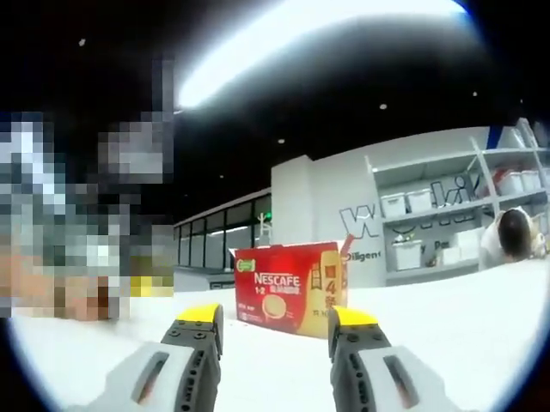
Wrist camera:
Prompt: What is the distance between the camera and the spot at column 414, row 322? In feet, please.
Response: approximately 0.8 ft

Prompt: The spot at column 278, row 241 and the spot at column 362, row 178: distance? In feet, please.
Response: approximately 5.2 ft

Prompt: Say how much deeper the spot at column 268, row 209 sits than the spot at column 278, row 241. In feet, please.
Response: approximately 3.8 ft

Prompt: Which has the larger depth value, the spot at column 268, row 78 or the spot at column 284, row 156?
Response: the spot at column 284, row 156

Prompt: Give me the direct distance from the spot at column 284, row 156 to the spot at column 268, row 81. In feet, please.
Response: approximately 4.8 ft

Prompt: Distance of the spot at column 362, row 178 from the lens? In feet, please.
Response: approximately 7.9 ft

